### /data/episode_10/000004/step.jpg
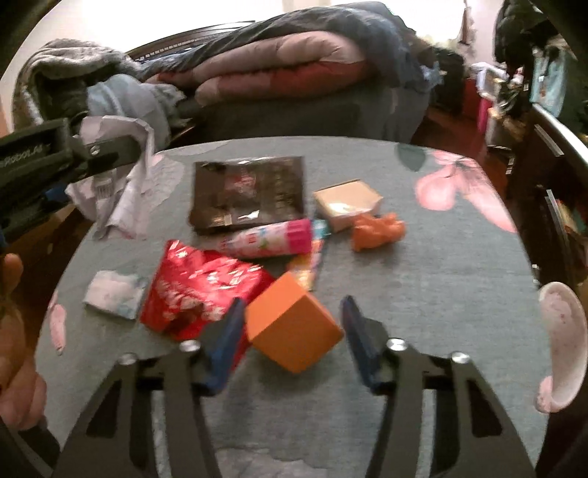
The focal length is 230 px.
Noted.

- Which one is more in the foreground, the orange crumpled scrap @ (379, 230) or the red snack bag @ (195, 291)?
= red snack bag
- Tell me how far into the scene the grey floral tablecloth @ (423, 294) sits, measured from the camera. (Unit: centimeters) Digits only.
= 13.9
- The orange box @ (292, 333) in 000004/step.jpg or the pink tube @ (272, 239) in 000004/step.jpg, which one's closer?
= orange box
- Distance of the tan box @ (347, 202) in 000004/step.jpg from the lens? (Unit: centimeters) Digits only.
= 17.7
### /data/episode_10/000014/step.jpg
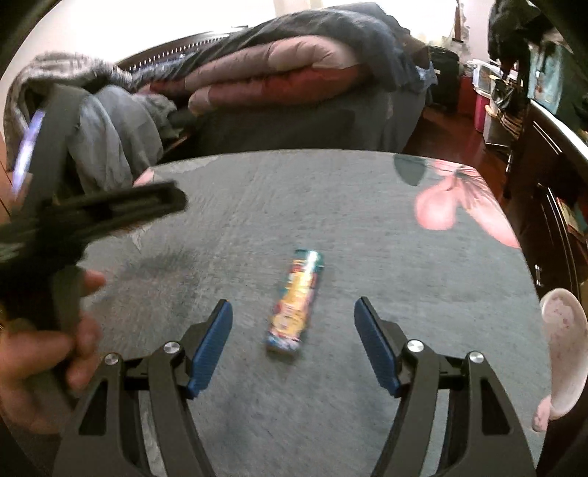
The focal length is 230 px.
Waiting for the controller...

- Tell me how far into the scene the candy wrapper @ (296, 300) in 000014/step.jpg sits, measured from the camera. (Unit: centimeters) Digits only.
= 14.5
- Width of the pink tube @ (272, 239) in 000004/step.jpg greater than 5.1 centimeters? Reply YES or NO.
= NO
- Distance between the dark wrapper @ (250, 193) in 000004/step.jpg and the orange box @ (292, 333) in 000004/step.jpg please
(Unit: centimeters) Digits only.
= 10.2
